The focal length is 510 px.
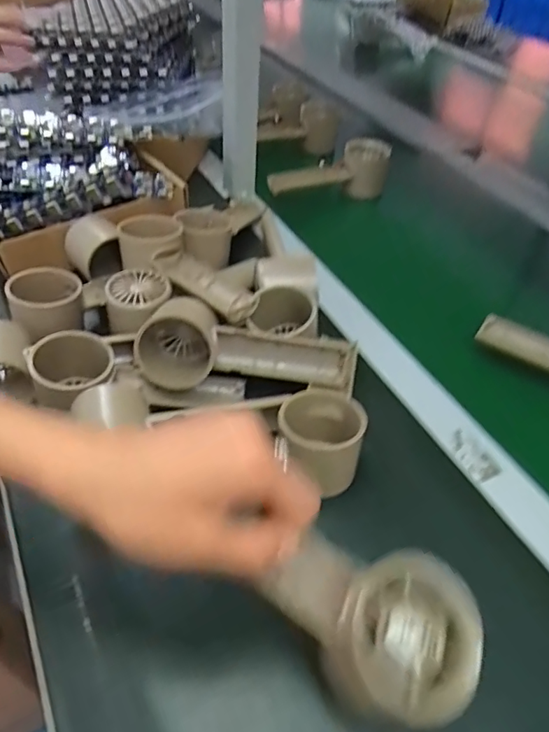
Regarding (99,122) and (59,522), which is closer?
(59,522)

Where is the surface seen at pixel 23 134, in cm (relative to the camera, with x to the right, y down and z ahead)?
(-25.9, -23.9, 52.8)

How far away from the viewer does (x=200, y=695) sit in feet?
1.280

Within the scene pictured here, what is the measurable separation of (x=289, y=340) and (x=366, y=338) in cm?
9.0

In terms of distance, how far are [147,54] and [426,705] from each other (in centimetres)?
68.5

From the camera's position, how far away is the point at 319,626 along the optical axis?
0.752 feet

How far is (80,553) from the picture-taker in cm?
38.7

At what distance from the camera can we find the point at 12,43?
0.606 metres

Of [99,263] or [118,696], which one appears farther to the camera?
[99,263]

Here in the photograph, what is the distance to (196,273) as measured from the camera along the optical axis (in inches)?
17.66

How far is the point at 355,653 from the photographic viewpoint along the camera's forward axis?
0.217 meters

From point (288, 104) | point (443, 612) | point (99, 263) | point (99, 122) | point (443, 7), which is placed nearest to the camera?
point (443, 612)

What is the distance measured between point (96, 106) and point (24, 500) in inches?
18.79

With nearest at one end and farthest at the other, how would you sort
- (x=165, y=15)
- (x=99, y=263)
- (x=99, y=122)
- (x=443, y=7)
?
(x=99, y=263), (x=99, y=122), (x=165, y=15), (x=443, y=7)

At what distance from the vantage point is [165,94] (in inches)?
23.87

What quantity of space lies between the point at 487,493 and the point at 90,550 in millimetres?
304

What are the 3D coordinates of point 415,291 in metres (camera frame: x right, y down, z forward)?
(0.194, -0.103, 0.701)

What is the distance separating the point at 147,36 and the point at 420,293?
0.470 m

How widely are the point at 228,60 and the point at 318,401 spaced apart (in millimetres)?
389

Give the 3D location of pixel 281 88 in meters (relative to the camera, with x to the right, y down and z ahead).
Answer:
(0.011, -0.437, 0.807)

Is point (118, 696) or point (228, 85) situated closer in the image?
point (118, 696)

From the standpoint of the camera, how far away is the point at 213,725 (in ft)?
1.274

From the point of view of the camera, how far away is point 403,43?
117.9 centimetres
